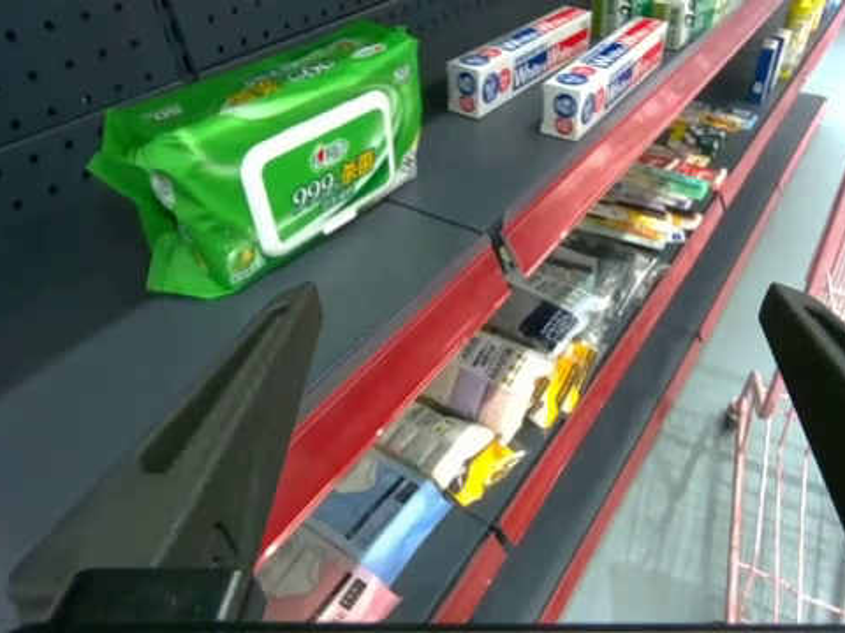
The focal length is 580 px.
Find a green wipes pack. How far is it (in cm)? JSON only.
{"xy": [249, 159], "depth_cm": 30.6}
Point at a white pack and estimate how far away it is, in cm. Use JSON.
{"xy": [590, 87], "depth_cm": 46.0}
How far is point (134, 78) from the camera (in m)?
0.471
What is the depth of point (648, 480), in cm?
126.8
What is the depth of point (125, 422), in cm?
28.5
